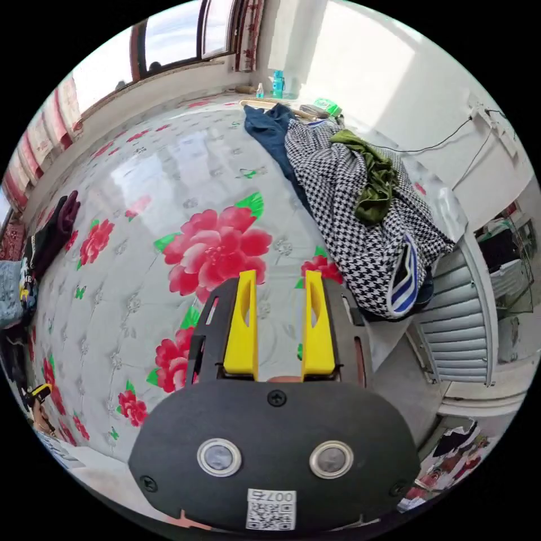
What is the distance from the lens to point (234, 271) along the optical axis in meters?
0.293

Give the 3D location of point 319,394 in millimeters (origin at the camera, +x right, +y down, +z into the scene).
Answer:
(16, 41, 44)

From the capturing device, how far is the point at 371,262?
250 millimetres

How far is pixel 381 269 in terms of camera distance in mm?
235

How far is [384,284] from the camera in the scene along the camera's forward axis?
228 millimetres

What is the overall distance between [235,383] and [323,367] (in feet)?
0.118

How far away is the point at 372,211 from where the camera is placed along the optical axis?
0.260 metres

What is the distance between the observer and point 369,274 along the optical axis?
25.0cm

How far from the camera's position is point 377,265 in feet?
0.794

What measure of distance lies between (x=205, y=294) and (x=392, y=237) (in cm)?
35.5

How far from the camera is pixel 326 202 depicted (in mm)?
309

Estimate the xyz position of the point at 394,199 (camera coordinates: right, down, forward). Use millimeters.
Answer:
(326, -202, 319)

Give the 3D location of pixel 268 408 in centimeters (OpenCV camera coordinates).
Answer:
(-0.1, 4.3, 4.1)

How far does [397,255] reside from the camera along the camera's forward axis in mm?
219
